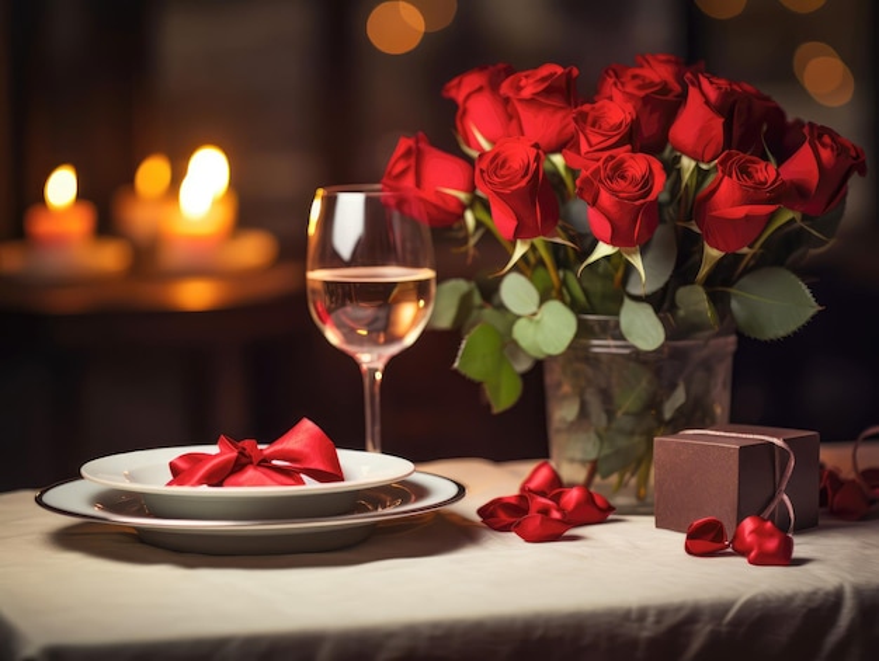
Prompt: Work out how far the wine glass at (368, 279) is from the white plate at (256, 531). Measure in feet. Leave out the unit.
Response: 0.8

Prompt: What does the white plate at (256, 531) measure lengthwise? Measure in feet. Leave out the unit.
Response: 0.9

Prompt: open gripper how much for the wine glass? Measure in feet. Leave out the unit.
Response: 0.3

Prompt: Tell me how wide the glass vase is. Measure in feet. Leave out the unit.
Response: 0.5

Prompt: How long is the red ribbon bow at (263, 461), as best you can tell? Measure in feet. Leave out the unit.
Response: 0.4

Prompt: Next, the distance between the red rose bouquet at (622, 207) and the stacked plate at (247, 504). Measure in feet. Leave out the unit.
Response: 1.1

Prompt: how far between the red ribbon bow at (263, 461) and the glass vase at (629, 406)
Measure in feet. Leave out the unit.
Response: 0.9

